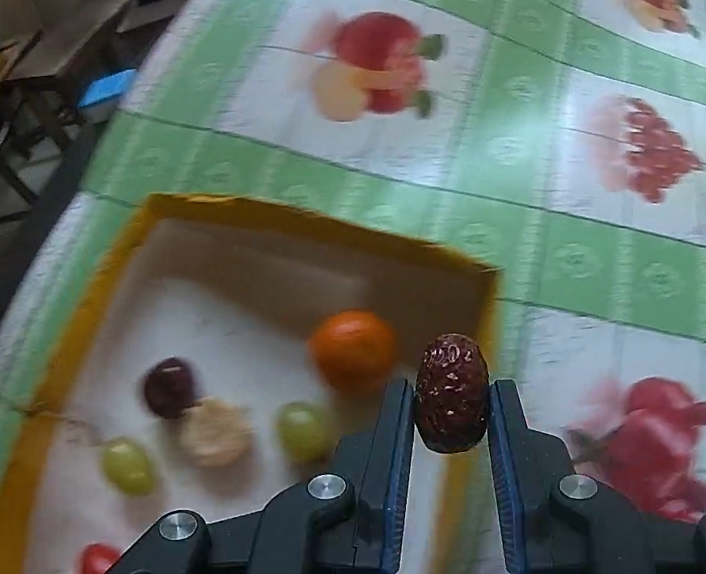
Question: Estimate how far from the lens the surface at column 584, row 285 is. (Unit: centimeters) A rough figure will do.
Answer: The camera is 23 centimeters from the surface at column 584, row 285.

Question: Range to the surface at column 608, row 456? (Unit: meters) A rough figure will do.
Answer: 0.19 meters from the camera.

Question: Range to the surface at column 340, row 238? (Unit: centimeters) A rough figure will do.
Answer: Roughly 22 centimeters.

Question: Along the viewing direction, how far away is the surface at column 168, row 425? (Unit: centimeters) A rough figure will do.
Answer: The surface at column 168, row 425 sits about 22 centimeters away.

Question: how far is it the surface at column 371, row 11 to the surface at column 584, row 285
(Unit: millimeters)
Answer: roughly 227 millimeters

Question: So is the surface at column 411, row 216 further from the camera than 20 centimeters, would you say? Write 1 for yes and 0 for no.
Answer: 1

